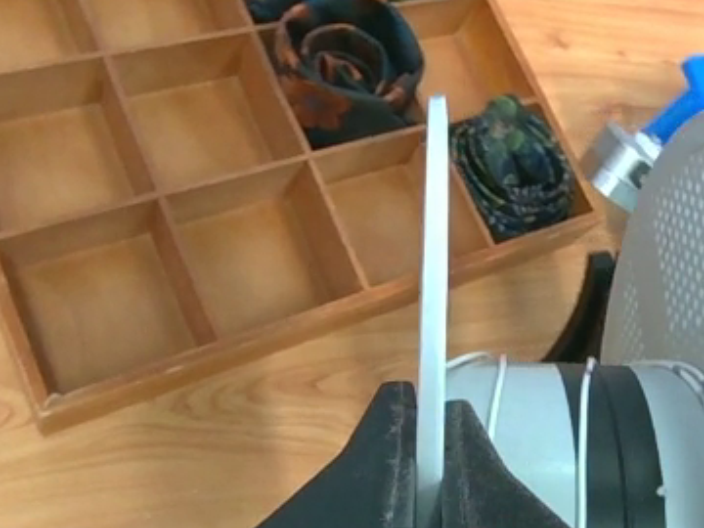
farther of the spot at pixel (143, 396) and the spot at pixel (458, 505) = spot at pixel (143, 396)
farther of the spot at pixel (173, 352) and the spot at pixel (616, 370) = spot at pixel (173, 352)
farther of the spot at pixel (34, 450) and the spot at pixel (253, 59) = spot at pixel (253, 59)
